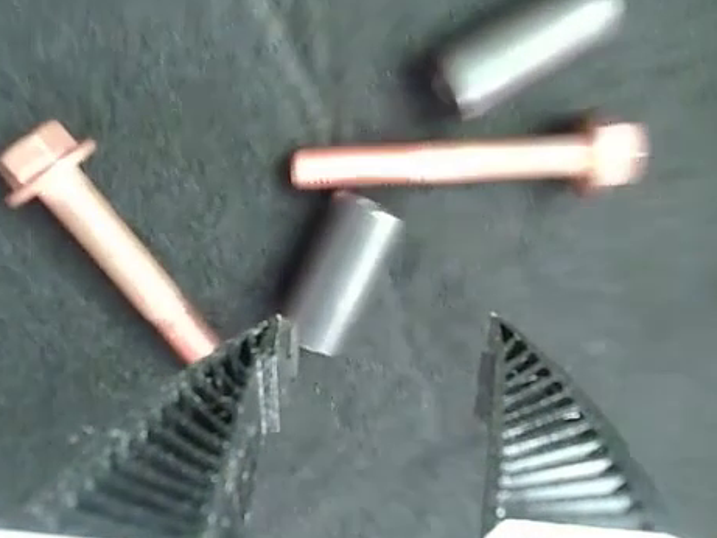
What's the distance from my viewpoint to point [154, 142], in mm? Spell it out.
One hundred seventy-five millimetres
distance camera the copper bolt @ [104, 238]
(Unit: mm) Spell it out.
One hundred sixty-three millimetres
Calculate the distance from the copper bolt @ [104, 238] to point [442, 104]. (Unit: mm) Spell it out.
Ninety-four millimetres
What's the distance to point [549, 112] from the camera position, in mm? Spell it out.
One hundred ninety-eight millimetres
Estimate the distance that separates the dark sleeve @ [344, 272] and point [524, 243]. (Unit: mm) Spell it out.
Fifty-eight millimetres
Give me the range from the camera to point [442, 104]. (Unit: mm) Spell it out.
One hundred ninety millimetres
Estimate the true distance between point [154, 142] and point [549, 112]. (Unit: mm) Spell it out.
One hundred eight millimetres
